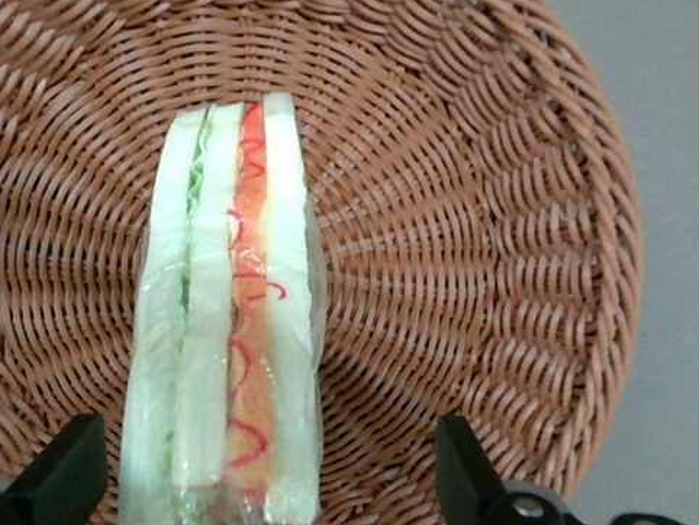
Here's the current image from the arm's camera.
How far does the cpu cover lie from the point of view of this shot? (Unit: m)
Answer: not visible
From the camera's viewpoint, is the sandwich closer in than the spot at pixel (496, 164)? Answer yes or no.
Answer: yes
